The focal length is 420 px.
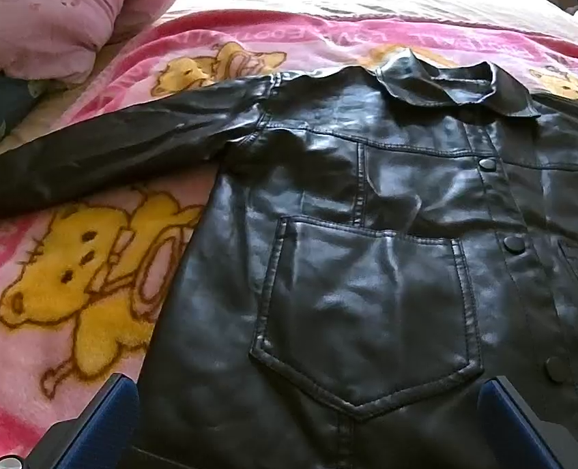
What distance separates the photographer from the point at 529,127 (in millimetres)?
412

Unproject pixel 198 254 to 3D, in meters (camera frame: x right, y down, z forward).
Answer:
(-0.059, 0.013, 0.270)

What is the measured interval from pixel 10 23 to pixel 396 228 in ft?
1.970

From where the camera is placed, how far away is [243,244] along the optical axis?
0.287 m

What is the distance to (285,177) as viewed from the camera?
13.71 inches

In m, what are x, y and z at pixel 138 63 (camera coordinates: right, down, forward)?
(-0.250, -0.287, 0.627)

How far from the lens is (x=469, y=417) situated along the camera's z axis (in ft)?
0.602

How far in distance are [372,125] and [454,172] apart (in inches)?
3.89

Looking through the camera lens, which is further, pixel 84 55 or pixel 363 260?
pixel 84 55

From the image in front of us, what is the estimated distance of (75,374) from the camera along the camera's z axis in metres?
0.225

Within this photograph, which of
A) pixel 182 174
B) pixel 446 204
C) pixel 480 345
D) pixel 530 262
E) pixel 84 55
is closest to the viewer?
pixel 480 345

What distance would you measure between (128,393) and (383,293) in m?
0.178

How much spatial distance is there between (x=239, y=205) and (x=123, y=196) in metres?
0.122

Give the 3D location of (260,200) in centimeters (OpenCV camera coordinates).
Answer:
(-2.2, -2.7, 32.7)

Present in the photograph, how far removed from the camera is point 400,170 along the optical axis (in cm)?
35.3

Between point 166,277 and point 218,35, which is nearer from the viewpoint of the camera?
point 166,277

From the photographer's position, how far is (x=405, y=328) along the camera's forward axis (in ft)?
0.755

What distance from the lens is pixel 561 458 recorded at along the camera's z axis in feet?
0.211

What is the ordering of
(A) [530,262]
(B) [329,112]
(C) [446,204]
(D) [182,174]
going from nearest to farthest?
(A) [530,262]
(C) [446,204]
(D) [182,174]
(B) [329,112]

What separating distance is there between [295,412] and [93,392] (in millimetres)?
121

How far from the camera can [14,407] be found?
0.205 meters

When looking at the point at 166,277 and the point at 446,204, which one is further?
the point at 446,204

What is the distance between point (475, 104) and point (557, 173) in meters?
0.128
